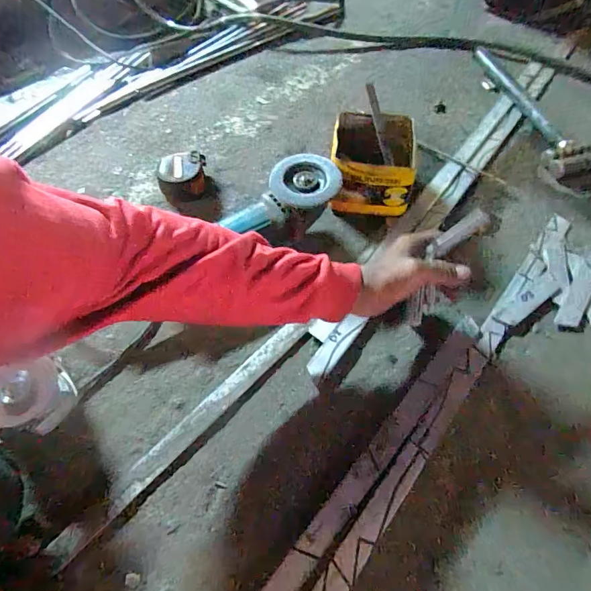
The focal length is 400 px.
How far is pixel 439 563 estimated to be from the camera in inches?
14.52

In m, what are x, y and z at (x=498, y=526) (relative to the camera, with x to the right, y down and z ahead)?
(0.188, 0.213, 0.379)

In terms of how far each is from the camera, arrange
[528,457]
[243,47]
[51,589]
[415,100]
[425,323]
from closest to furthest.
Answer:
[51,589] → [528,457] → [425,323] → [415,100] → [243,47]

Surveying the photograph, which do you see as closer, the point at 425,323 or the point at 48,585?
the point at 48,585

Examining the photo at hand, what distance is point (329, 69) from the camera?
2.501 ft

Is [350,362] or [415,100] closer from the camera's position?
[350,362]

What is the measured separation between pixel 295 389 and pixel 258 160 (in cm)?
37.7

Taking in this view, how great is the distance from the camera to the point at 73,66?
34.75 inches

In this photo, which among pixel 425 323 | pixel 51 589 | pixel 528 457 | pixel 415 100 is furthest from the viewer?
pixel 415 100

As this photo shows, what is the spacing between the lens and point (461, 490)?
395 mm

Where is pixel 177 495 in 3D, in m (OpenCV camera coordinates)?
(-0.116, 0.197, 0.408)

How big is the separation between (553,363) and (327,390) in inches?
10.28

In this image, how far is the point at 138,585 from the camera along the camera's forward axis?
371 mm

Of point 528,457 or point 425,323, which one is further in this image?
point 425,323

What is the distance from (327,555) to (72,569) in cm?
22.7

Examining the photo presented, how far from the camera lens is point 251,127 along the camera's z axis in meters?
0.686

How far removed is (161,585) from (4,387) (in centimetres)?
22.5

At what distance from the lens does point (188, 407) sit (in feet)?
1.476

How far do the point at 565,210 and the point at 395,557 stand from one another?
50.5 centimetres

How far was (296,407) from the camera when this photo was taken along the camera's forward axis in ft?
1.470

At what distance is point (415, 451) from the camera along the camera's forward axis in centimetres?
41.6

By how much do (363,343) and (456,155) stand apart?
35.6 cm

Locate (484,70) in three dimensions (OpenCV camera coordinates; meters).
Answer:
(0.354, -0.421, 0.717)
